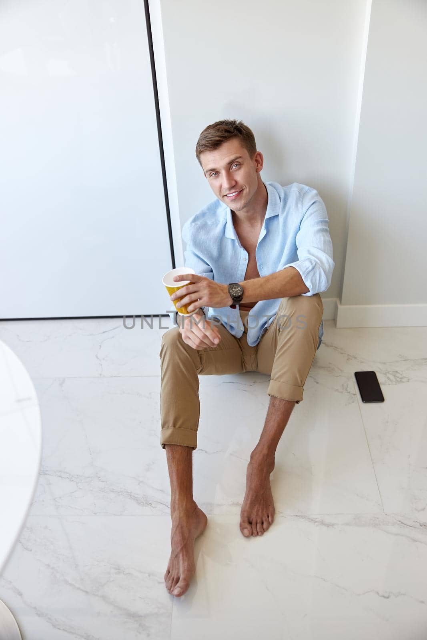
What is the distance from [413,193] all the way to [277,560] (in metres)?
1.36

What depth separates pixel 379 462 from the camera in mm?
1476

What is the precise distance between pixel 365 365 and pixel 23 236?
155 centimetres

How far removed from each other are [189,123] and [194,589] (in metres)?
1.47

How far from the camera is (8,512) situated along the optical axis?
75cm

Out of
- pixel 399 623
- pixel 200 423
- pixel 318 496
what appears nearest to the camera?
pixel 399 623

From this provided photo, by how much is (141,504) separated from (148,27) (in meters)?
1.56

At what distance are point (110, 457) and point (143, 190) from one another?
106 cm

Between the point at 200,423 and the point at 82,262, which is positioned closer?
the point at 200,423

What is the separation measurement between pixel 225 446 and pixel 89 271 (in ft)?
3.48

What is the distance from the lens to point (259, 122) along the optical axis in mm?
1695

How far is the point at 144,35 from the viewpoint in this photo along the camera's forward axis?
5.36 ft

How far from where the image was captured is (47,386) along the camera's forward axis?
1.90 m

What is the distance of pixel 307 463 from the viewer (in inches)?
58.7

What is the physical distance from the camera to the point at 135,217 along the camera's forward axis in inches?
79.4

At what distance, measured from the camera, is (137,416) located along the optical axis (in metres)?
1.72

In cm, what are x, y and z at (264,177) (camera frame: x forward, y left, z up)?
(181, -19, 54)

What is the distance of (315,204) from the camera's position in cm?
160

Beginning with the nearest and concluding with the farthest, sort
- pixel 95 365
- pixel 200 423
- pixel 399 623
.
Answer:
pixel 399 623, pixel 200 423, pixel 95 365

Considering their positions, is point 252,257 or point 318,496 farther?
point 252,257

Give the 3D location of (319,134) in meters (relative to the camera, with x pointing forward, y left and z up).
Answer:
(1.72, -0.39, 0.67)

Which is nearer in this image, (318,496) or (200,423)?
(318,496)

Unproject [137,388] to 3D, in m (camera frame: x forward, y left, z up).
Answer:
(1.86, 0.30, -0.27)
